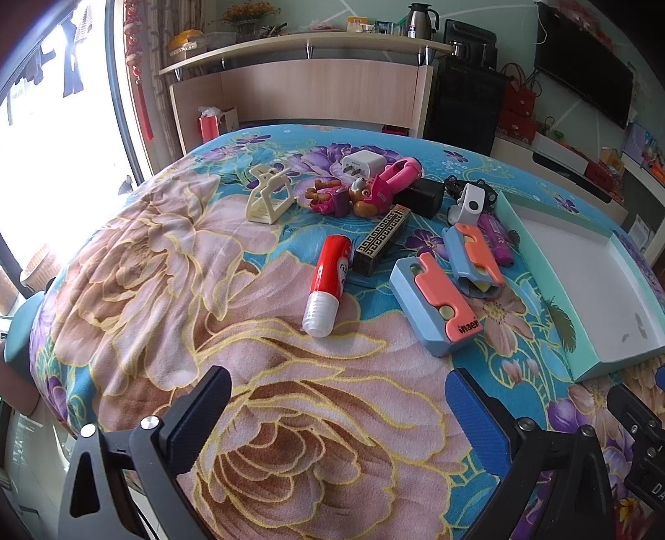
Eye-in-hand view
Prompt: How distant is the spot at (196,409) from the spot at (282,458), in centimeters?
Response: 6.1 centimeters

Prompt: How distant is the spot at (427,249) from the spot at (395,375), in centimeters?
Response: 12.0 centimeters

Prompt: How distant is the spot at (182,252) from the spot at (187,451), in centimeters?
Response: 18.8 centimeters

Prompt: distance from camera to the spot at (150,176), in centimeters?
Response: 115.9 centimeters

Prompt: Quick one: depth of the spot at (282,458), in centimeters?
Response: 10.2 centimeters

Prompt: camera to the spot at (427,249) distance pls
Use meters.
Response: 0.212 meters

